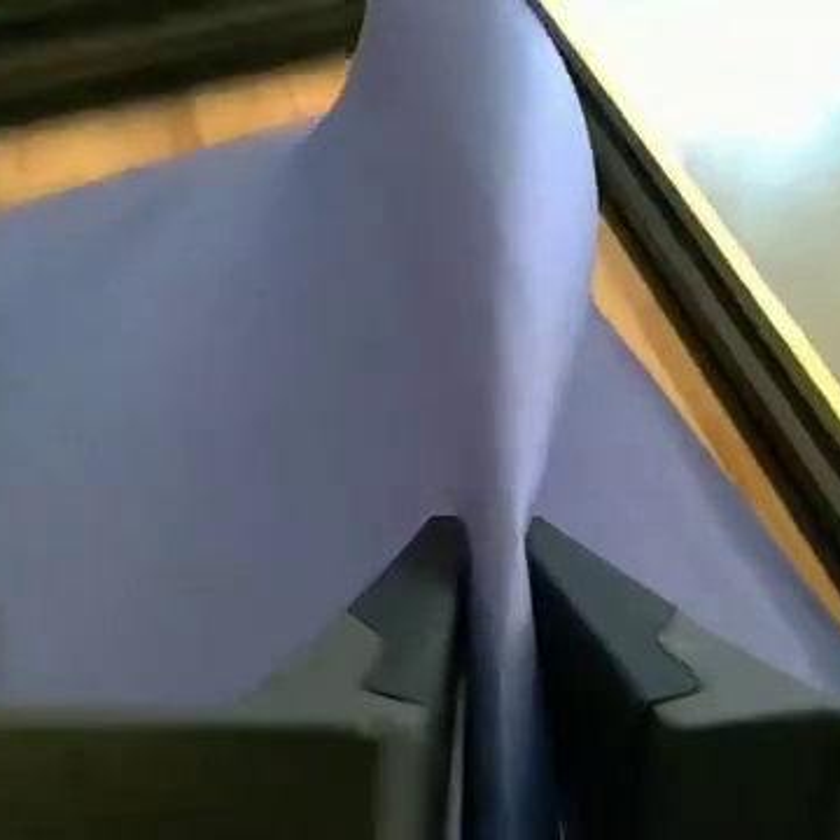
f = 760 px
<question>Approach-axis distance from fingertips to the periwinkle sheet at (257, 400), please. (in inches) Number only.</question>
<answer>5.5</answer>
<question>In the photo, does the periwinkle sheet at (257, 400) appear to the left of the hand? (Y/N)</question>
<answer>Y</answer>
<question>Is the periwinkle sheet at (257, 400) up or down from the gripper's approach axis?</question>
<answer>down</answer>
